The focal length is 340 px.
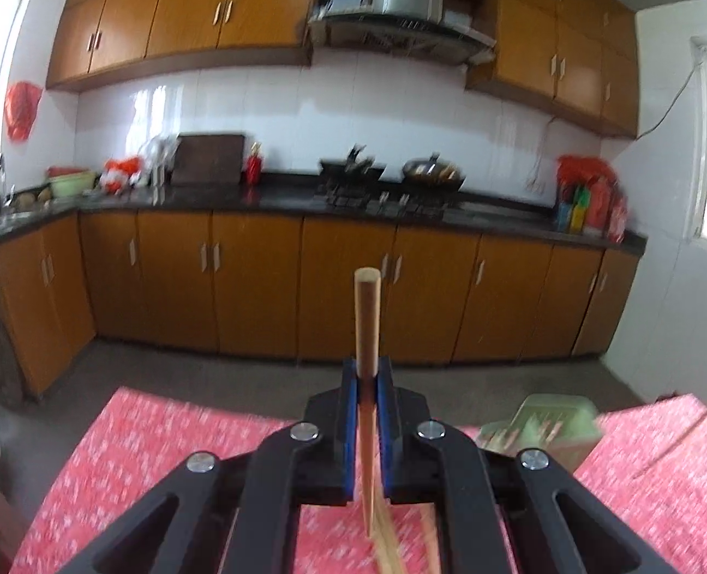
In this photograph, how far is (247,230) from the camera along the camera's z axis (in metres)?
1.321

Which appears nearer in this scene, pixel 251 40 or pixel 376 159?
pixel 251 40

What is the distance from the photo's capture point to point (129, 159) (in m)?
1.606

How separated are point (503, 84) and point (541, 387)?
1.621 metres

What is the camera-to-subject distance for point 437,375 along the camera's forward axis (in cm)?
162.3

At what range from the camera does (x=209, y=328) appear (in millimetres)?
1484

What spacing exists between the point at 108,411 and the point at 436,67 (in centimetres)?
208.6

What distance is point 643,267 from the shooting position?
4.838ft

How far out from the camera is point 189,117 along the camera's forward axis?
63.83 inches

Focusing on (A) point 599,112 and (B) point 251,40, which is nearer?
(B) point 251,40

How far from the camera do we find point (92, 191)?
4.861 feet

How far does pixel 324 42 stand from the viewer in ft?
4.715

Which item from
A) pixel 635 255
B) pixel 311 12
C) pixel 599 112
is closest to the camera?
pixel 311 12

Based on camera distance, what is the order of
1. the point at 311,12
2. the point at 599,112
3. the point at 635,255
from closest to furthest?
the point at 311,12
the point at 599,112
the point at 635,255

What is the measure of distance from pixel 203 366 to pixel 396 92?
5.846ft

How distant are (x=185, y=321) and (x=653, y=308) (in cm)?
256.5

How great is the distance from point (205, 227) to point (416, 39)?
1311mm

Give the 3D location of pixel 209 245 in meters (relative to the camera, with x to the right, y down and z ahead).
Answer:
(-0.612, -0.177, 1.328)

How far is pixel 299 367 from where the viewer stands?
160.5 centimetres

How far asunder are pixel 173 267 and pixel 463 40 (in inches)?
66.41

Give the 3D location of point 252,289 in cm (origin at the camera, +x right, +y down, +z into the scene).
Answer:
(-44.2, 1.0, 142.1)

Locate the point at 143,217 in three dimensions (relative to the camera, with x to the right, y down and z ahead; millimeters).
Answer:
(-935, -303, 1254)

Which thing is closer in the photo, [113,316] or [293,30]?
[293,30]
